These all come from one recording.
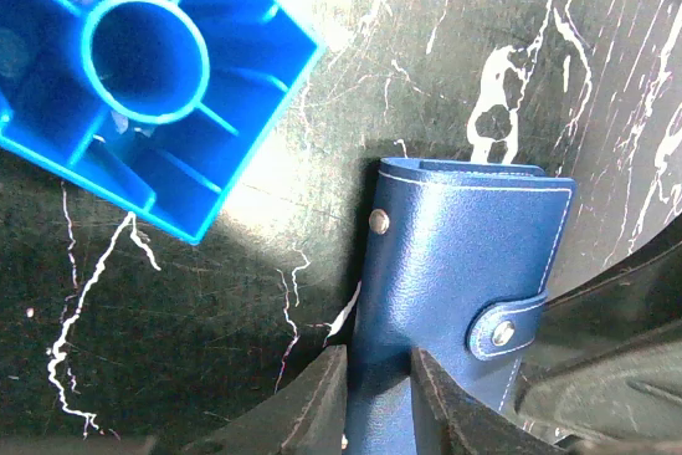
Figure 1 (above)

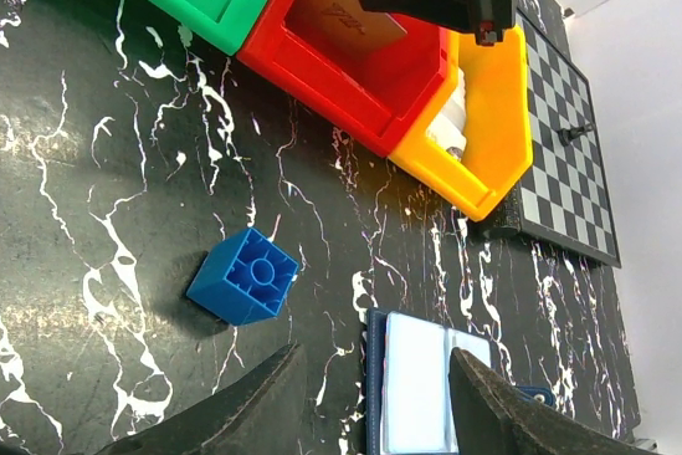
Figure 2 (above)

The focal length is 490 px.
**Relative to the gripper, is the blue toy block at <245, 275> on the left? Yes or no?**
Yes

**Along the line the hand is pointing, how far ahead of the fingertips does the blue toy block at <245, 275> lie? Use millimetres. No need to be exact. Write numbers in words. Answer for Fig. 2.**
Seventy-four millimetres

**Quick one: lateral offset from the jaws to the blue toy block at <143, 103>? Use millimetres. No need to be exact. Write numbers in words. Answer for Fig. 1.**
Left by twenty-seven millimetres

